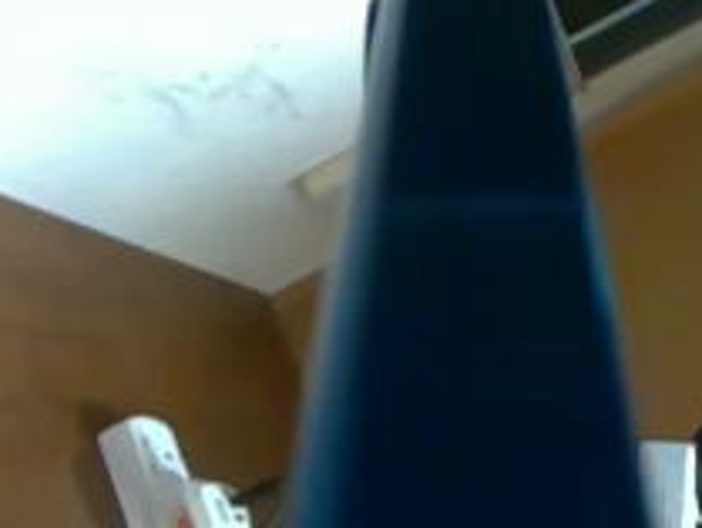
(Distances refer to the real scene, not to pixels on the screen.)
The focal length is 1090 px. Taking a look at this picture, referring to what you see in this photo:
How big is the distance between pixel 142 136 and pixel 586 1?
16.37 inches

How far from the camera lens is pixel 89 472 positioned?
2.251 feet

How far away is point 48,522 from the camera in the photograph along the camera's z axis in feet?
2.038

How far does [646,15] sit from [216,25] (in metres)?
0.499

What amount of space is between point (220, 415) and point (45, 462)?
0.271m

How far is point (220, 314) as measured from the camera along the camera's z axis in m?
1.018

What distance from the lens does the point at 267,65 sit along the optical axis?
739 mm

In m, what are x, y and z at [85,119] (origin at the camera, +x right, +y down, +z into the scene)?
(-0.165, -0.090, 0.716)

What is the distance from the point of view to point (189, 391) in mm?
875

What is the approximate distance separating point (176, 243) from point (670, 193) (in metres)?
0.469

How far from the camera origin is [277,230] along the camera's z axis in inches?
39.61

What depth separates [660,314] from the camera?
1.019 metres

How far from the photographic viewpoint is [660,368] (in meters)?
1.008

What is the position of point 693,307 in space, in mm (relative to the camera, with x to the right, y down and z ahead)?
(327, 42, 1009)
